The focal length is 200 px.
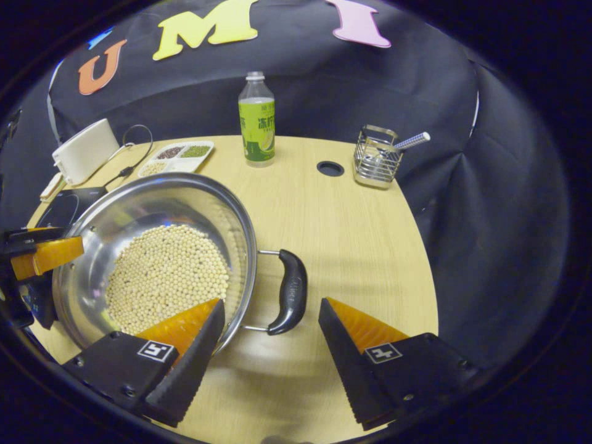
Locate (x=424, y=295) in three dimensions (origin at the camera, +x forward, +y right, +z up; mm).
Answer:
(209, 177, -108)

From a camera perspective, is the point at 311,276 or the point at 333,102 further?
the point at 333,102

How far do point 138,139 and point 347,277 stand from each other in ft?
2.67

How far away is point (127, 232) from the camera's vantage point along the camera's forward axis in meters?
0.21

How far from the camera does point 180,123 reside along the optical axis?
1.652 ft

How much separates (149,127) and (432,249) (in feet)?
4.01

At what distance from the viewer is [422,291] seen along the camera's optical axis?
212 millimetres

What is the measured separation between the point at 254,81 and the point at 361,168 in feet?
0.83

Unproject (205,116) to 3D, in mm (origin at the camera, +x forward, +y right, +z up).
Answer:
(496, -275, 385)

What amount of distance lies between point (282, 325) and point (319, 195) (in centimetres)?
24.9

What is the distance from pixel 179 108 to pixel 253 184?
1.557 ft

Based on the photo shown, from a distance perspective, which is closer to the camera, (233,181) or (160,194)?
(160,194)

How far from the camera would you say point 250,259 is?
0.510 ft

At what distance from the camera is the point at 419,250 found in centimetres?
25.9

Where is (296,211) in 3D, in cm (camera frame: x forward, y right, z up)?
(29.6, 0.1, 1.8)

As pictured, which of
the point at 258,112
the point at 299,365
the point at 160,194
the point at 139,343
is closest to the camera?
the point at 139,343

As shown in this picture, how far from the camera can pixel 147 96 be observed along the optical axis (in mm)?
390

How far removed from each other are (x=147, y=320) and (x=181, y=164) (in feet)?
1.09

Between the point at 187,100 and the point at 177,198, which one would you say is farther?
the point at 187,100

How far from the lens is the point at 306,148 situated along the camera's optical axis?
44.3cm

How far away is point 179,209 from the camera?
0.24 m

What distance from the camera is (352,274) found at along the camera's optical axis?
22.9 centimetres

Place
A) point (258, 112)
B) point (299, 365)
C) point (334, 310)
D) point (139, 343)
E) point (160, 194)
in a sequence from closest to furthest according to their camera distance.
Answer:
point (139, 343)
point (334, 310)
point (299, 365)
point (160, 194)
point (258, 112)
